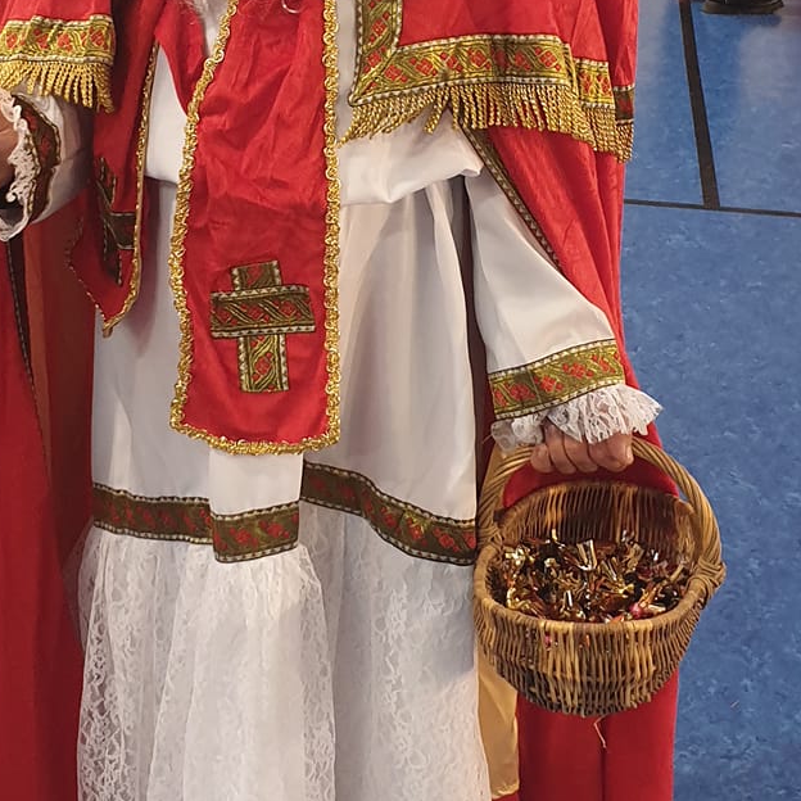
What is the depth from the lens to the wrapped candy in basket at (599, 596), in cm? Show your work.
Opposite edges: (638, 437), (638, 708)
Real span across the line of sight: about 25.2 cm
Span in pixels = 708 - 437 = 271 px
Focal length: about 1830 px
Distance from the camera = focal length * real span / span in pixels = 1830 * 25.2 / 271 = 170.2 cm
